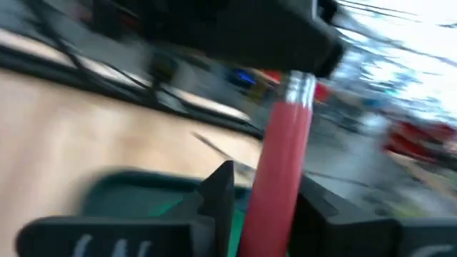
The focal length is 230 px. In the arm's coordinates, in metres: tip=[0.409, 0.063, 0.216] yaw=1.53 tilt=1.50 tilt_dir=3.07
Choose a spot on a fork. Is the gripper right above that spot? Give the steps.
Fork: pixel (284, 160)
Spot straight below the gripper: below the picture
Error right in the picture ≈ -0.007 m
Error up in the picture ≈ -0.035 m, after correcting for the viewing angle (in raw pixels, the point is above the landing spot)
Picture right, in the arm's axes = (cos(yaw), sin(yaw)) = (cos(1.53), sin(1.53)) = (0.041, 0.999)
Picture up, in the arm's axes = (-sin(yaw), cos(yaw)) = (-0.999, 0.041)
Move = error right * picture right + error up * picture up = -0.007 * (0.041, 0.999) + (-0.035) * (-0.999, 0.041) = (0.035, -0.008) m
Target = tip + move = (0.409, 0.063) + (0.035, -0.008) = (0.444, 0.055) m
Distance to move = sqrt(0.035^2 + (-0.008)^2) = 0.036 m
Lined up (within 0.02 m)? 0.036 >= 0.02, so no
